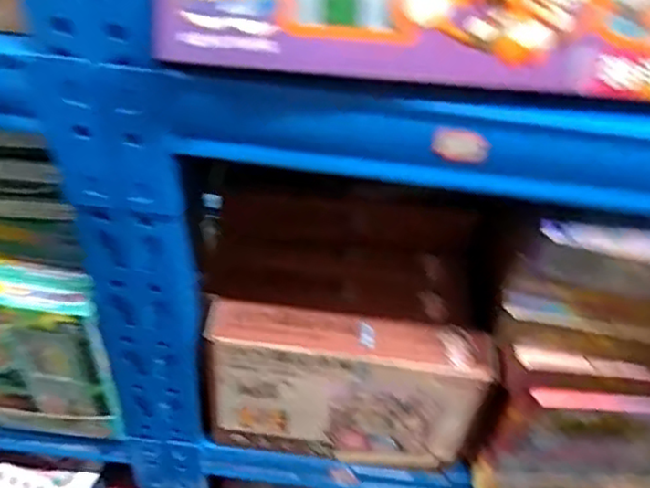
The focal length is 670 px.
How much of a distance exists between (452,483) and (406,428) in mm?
112

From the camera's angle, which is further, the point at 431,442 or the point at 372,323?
the point at 431,442

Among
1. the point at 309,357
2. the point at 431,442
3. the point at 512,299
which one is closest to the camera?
the point at 512,299

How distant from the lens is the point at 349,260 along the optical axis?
64.6 centimetres

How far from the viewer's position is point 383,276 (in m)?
0.645

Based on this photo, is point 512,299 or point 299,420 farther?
point 299,420

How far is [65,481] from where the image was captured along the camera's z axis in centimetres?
77.8

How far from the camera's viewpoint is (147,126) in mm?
429

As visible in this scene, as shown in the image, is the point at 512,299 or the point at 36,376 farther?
the point at 36,376

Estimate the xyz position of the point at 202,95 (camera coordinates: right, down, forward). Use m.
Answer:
(-0.075, -0.091, 0.407)

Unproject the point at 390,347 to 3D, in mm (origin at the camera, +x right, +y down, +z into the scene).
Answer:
(57, 91, 586)

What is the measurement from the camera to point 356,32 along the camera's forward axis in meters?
0.373

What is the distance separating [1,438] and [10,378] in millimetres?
164

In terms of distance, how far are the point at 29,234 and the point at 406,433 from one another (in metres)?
0.406

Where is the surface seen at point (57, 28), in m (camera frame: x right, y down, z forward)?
(-0.155, -0.124, 0.385)

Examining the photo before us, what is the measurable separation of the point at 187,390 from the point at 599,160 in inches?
16.86

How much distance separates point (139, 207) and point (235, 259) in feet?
0.556

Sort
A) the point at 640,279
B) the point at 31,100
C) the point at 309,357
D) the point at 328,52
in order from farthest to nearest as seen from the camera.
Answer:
the point at 309,357 → the point at 640,279 → the point at 31,100 → the point at 328,52

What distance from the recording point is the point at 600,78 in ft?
1.267

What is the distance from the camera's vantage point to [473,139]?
0.413 meters

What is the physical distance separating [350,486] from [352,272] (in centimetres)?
26.8

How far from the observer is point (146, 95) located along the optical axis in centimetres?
41.1

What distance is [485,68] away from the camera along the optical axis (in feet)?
1.260
